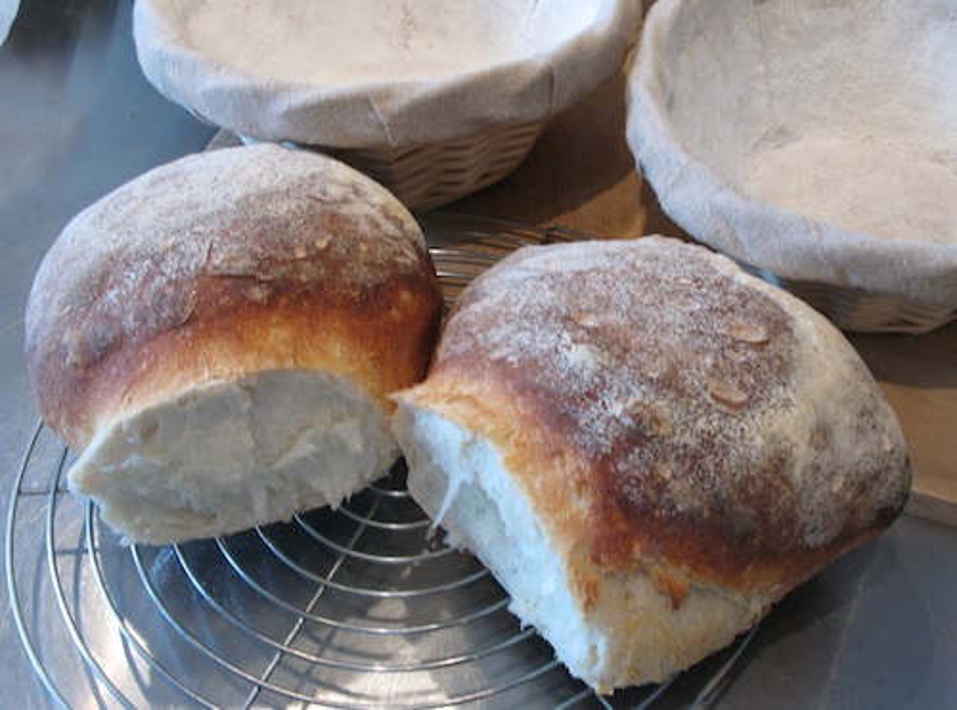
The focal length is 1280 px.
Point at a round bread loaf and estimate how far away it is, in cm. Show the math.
Position in the image: (647, 448)
Edges: (399, 399), (904, 502)
Span in the image = sqrt((904 - 399)**2 + (502 - 399)**2) = 515 px
Physical span ~ 18.5 cm
Depth = focal length * physical span / span in the image = 1280 * 18.5 / 515 = 46.0 cm
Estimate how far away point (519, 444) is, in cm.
45.2
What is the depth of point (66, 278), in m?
0.496
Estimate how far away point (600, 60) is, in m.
0.603
